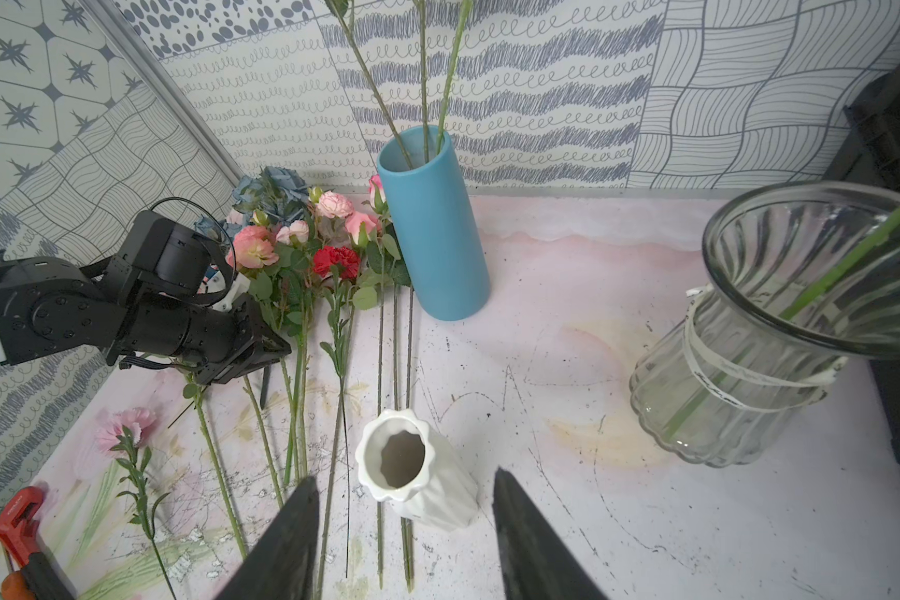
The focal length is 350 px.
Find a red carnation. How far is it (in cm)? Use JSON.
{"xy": [331, 256], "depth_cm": 50.7}
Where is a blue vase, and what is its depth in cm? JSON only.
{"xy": [425, 191], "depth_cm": 31.2}
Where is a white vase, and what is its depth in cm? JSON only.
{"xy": [428, 479], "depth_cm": 20.0}
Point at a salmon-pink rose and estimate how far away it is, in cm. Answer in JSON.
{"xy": [359, 219], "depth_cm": 54.8}
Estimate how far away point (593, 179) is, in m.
0.52
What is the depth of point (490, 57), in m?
0.44
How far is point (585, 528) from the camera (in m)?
0.31
